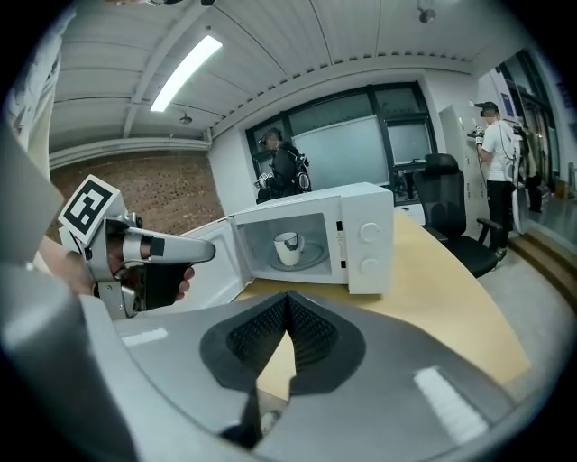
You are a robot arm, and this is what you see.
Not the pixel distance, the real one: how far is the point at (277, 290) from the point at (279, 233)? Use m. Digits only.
0.321

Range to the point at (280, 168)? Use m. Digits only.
1.276

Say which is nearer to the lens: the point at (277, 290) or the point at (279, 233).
point at (277, 290)

